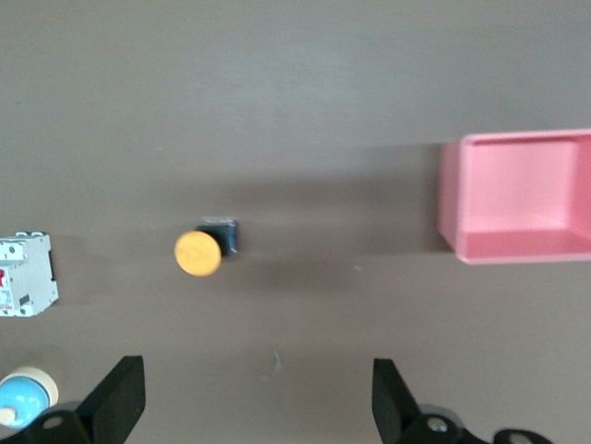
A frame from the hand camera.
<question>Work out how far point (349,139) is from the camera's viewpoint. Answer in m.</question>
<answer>0.385</answer>
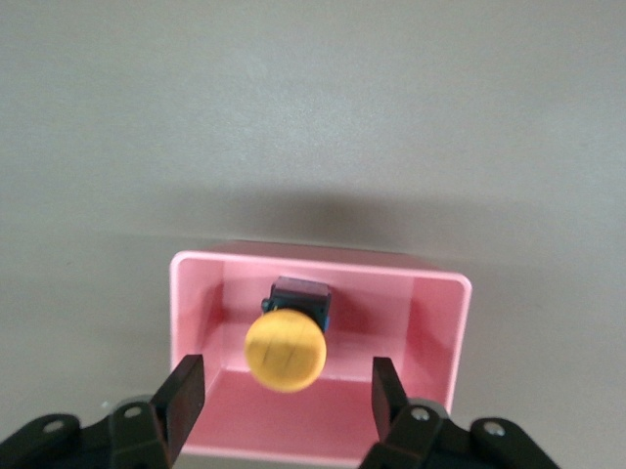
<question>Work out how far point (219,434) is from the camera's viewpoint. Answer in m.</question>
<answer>0.210</answer>
